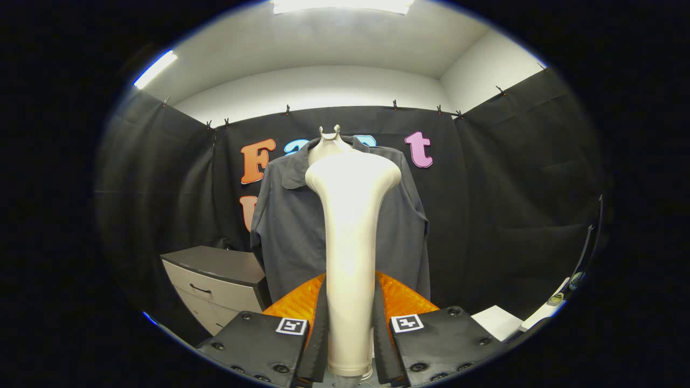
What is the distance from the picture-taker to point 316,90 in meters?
1.285

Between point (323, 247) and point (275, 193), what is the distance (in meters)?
0.204

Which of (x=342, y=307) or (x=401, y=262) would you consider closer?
(x=342, y=307)

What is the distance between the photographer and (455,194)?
1.037 metres

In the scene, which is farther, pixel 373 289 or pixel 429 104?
pixel 429 104

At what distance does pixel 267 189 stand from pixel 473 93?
2100mm

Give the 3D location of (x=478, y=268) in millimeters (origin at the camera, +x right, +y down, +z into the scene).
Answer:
(875, 567, 828)

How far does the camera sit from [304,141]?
1.146 m

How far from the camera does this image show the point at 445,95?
57.39 inches

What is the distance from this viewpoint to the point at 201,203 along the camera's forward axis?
36.95 inches

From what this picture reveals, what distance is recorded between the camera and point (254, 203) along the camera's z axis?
1107 millimetres

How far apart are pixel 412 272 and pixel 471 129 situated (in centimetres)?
128.5

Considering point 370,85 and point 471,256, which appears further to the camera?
point 370,85

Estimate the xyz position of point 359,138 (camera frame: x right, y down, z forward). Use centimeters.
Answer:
(6.7, -45.2, 112.2)

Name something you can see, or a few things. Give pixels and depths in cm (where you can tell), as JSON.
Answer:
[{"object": "dark grey collared shirt", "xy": [291, 231], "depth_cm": 41.2}, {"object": "cream plastic garment steamer", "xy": [350, 226], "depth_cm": 12.1}, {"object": "low grey drawer cabinet", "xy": [215, 280]}]

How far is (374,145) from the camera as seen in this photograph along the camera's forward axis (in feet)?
3.654

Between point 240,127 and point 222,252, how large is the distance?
1114 millimetres

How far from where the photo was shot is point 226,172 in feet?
3.559
